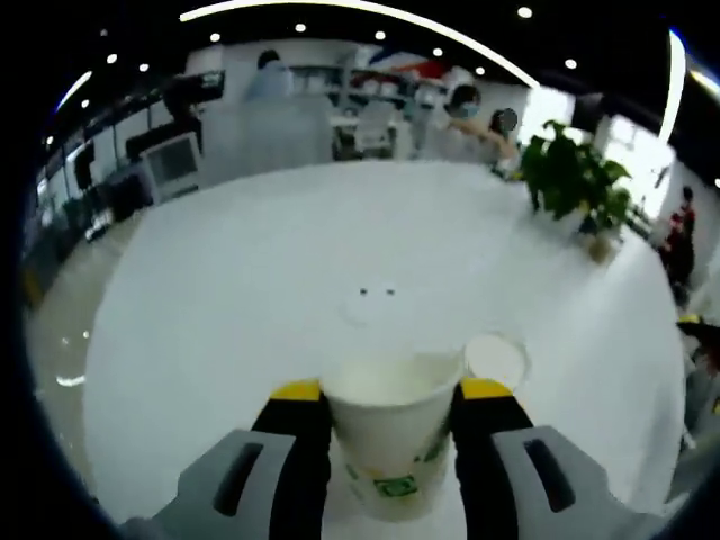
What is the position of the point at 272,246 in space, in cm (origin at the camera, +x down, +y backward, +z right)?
(-4.9, -36.1, -18.5)

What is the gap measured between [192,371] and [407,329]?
255mm

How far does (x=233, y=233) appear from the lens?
1.258 feet

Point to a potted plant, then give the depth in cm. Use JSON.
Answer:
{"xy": [574, 180], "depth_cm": 38.8}

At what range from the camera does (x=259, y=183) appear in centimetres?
58.6

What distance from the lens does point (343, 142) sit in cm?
221.1

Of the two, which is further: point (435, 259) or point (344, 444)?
point (435, 259)

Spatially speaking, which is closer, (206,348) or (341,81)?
(206,348)

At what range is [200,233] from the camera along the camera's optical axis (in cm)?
37.6

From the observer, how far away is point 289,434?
0.064 meters

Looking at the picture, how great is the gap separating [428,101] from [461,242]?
18.446ft

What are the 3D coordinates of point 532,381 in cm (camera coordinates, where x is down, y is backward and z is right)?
(12.3, -22.1, 17.2)

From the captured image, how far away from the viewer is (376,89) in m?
3.825

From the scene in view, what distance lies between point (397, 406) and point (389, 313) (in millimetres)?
213

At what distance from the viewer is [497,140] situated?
3.539ft

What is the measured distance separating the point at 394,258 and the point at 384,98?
17.105ft

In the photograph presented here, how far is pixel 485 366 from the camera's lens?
14.7 centimetres

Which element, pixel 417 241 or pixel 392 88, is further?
pixel 392 88
